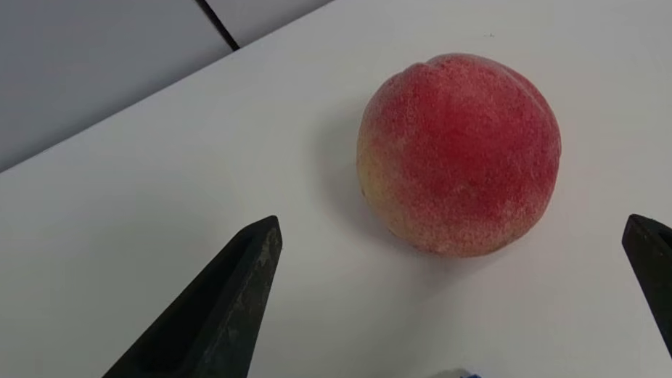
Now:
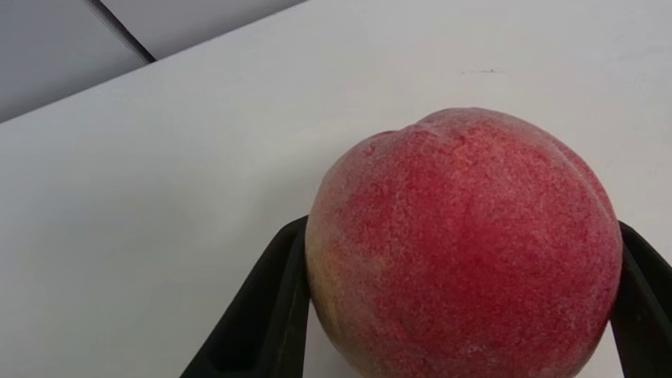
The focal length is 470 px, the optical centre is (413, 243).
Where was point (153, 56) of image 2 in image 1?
[238, 45]
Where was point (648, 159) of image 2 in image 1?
[608, 95]
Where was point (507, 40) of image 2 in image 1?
[498, 14]
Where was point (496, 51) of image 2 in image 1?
[490, 23]
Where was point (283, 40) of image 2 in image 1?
[329, 28]
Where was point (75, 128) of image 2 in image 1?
[184, 105]
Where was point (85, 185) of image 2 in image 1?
[197, 146]
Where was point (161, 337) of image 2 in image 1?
hidden
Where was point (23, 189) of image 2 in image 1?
[153, 152]
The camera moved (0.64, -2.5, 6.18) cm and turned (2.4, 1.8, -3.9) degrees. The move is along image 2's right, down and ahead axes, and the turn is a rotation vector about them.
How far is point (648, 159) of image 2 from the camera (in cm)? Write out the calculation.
Same point in image 1: (608, 95)
Lens distortion: small
With the camera's turn undone = (608, 95) rotated by (-2.4, -1.8, 3.9) degrees = (597, 131)
Disparity in x = 597 - 648 = -51 px
Pixels from centre = 597 - 413 = 184 px
Depth = (focal length × move right - pixels from centre × move ahead) / disparity = (470 × 0.64 - 184 × 6.18) / (-51) = (300.8 - 1137.12) / (-51) = -836.32 / (-51) = 16.4 cm
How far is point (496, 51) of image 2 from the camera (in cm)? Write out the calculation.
Same point in image 1: (490, 23)
Lens distortion: small
With the camera's turn undone = (490, 23) rotated by (-2.4, -1.8, 3.9) degrees = (487, 53)
Disparity in x = 487 - 496 = -9 px, too small to triangulate
Depth by eye ≈ 17.6 cm
